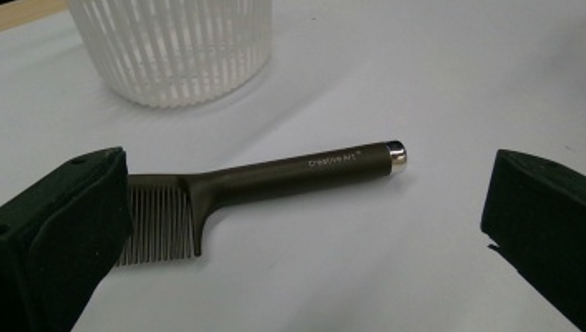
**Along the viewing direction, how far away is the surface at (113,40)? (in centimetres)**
18.9 cm.

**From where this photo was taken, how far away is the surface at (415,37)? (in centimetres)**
31.0 cm.

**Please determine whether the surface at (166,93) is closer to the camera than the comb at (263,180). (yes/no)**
No.

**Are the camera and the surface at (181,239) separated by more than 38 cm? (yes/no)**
No.

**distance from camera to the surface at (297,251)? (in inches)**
6.7 in.

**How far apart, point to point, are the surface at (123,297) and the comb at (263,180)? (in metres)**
0.080 m.

